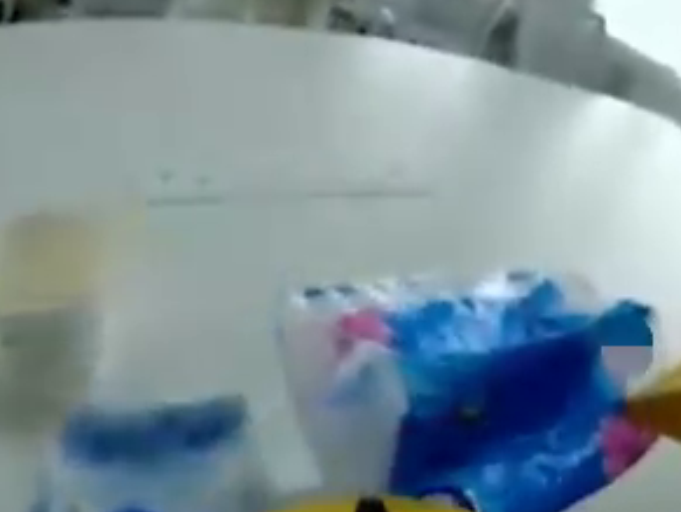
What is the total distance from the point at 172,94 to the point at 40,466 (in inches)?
17.88

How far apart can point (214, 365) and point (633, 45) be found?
2639 mm

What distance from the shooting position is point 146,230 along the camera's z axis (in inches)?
13.56

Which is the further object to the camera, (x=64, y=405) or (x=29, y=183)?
(x=29, y=183)

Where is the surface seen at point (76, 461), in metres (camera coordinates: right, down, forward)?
(-0.123, 0.092, 0.190)

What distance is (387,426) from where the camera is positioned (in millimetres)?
122

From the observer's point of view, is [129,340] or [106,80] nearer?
[129,340]

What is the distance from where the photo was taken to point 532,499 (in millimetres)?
128

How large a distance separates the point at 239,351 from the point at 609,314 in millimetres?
200

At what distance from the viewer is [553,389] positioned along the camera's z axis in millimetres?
149

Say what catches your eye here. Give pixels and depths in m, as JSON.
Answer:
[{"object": "white table", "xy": [277, 183], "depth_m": 0.434}, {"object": "paper cup", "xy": [43, 281], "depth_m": 0.189}, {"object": "blue plastic package", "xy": [499, 400], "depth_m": 0.138}]

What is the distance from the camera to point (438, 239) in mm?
429

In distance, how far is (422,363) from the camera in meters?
0.136

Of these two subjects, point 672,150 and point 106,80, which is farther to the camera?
point 672,150

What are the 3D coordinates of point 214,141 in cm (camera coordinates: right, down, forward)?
(-12.4, -11.3, 46.9)

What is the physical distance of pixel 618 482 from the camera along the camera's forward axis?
261mm

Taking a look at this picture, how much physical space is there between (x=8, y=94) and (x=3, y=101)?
0.020 m

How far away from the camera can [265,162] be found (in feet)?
1.506
